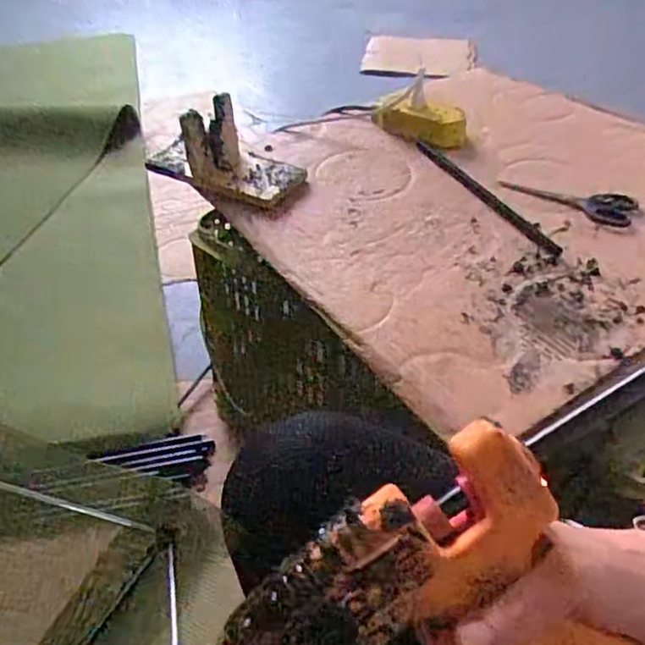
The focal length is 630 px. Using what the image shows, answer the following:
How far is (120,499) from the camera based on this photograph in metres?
0.813

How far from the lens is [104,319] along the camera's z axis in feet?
4.057

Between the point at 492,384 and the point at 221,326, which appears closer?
the point at 492,384

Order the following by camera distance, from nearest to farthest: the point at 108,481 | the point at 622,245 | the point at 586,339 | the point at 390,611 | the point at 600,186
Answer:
the point at 390,611, the point at 586,339, the point at 622,245, the point at 600,186, the point at 108,481

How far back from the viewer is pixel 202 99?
172.0 centimetres

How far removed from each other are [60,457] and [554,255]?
65.1 cm

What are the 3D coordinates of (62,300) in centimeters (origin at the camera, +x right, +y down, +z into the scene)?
(-49.4, -4.3, 119.6)

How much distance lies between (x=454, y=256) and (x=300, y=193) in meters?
0.204

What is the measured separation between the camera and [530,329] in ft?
1.897

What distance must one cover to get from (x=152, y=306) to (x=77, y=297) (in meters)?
0.143

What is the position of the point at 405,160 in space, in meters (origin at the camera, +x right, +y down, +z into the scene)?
(0.104, -0.202, 0.787)

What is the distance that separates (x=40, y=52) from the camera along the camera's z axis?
1.664m

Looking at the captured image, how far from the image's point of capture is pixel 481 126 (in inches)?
33.08

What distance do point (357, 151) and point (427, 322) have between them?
32.8cm

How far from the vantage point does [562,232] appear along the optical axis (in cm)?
67.7

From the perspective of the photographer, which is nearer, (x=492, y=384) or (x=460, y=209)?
(x=492, y=384)

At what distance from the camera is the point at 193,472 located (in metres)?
0.852

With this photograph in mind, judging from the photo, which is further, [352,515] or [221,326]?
[221,326]

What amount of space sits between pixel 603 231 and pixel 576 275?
0.267ft

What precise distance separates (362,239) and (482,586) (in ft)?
1.525

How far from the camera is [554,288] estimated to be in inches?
24.32

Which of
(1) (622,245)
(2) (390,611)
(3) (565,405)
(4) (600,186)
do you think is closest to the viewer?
(2) (390,611)

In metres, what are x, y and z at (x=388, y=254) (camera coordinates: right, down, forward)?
(0.069, -0.072, 0.666)
